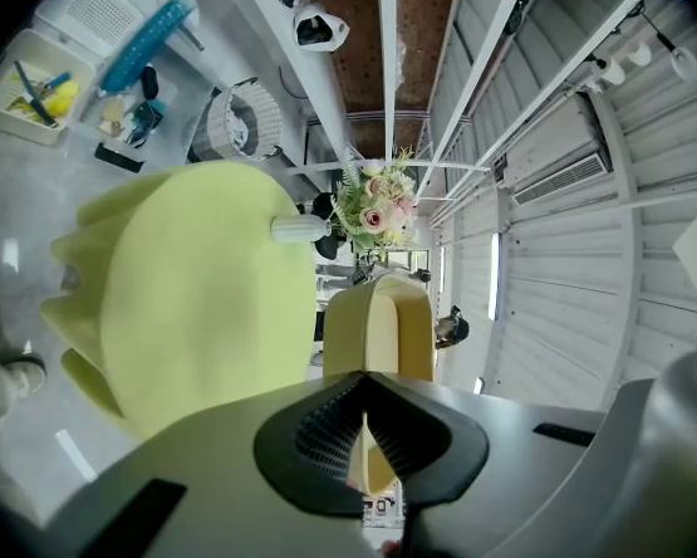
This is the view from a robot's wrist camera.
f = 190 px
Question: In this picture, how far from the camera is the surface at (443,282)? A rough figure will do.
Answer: about 4975 mm

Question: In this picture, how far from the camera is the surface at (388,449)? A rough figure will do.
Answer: about 78 mm

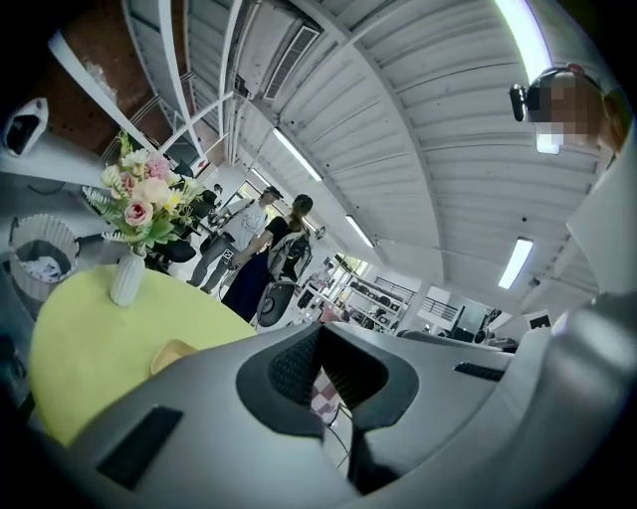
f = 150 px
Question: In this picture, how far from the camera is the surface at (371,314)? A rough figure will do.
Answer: about 3770 mm

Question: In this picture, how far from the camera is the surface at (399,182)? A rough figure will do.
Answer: about 2217 mm

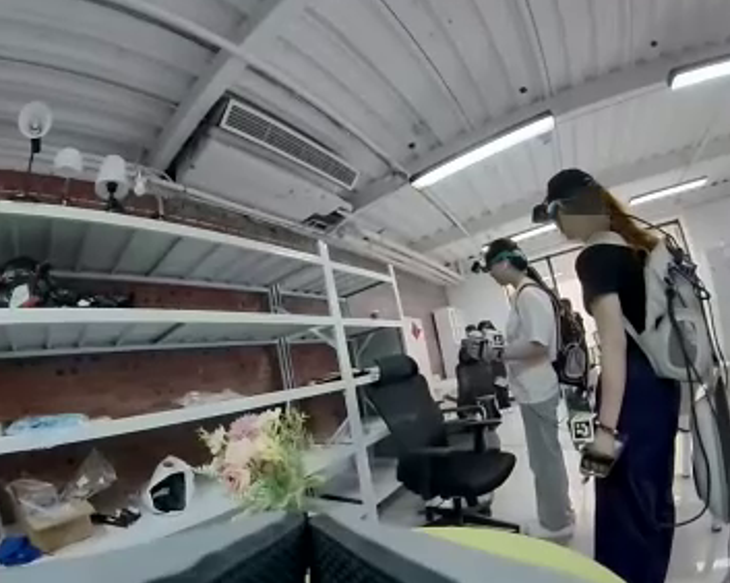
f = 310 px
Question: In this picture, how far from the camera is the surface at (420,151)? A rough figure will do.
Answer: about 3242 mm

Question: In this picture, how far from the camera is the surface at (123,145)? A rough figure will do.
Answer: about 1960 mm

